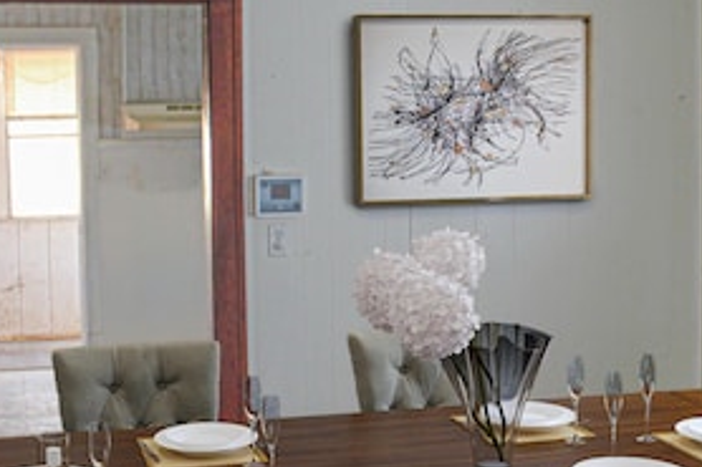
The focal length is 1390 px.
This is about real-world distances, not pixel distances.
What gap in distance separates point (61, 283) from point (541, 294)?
3.99 meters

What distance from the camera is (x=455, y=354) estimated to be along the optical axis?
2.85 meters

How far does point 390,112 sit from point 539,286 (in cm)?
82

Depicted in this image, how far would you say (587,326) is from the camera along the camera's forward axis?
4.93 metres

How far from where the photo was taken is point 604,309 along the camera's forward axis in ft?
16.2

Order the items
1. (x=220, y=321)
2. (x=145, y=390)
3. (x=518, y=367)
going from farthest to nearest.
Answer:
(x=220, y=321), (x=145, y=390), (x=518, y=367)

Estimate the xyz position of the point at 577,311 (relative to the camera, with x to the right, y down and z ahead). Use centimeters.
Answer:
(80, 28, 492)

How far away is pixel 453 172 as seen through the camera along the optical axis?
473 cm

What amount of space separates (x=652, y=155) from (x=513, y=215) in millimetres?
569

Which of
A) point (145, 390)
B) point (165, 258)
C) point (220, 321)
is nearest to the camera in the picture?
point (145, 390)

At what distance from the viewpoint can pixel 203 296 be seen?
730cm

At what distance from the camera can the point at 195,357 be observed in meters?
3.54

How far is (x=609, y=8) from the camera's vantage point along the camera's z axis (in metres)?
4.84

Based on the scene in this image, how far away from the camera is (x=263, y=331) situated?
4658 mm

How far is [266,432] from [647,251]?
2486 mm

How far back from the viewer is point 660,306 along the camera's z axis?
499cm

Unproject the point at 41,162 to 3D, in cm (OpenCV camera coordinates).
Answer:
(-180, -41, 810)

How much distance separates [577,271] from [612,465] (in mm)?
2174

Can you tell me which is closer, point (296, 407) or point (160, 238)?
point (296, 407)

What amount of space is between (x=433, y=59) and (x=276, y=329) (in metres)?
1.05

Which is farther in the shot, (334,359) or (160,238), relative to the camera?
(160,238)

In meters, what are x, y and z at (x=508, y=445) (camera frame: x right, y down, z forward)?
(0.33, 0.44, 2.92)

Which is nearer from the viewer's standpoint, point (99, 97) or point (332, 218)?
point (332, 218)
